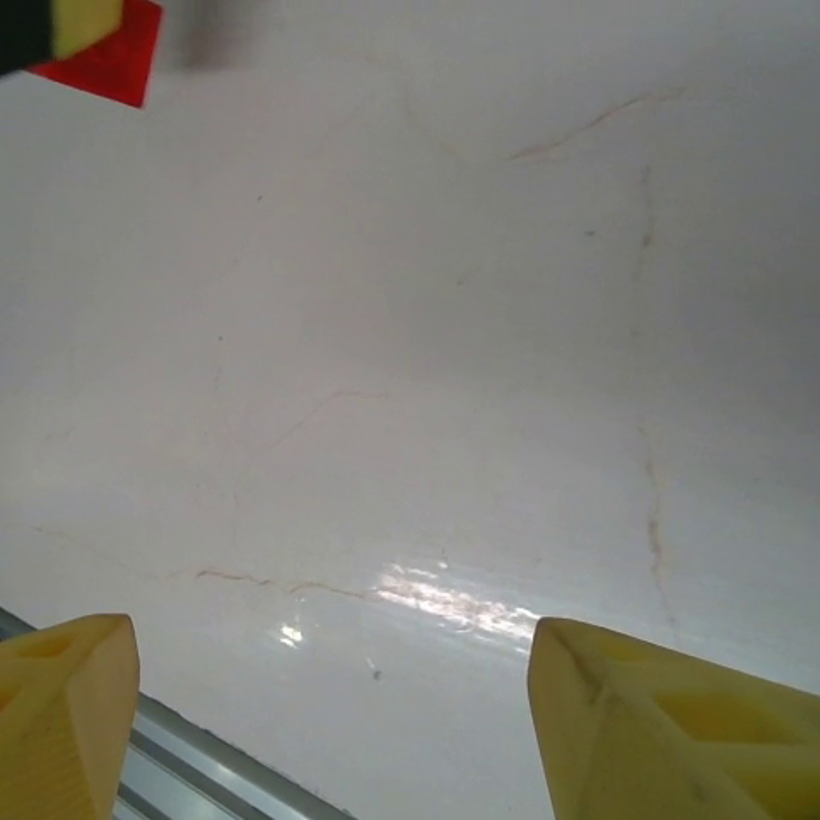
Measured only along the gripper's pointing direction, how far away from the fingertips is the red lego at (106, 60)? Answer: About 17.1 cm.
How much lateral travel brings the tool tip in line with the red lego at (106, 60)? Answer: Left by 7.3 cm.
I'd like to know the vertical offset, gripper frame, from my fingers' line to the red lego at (106, 60). Answer: Up by 7.6 cm.
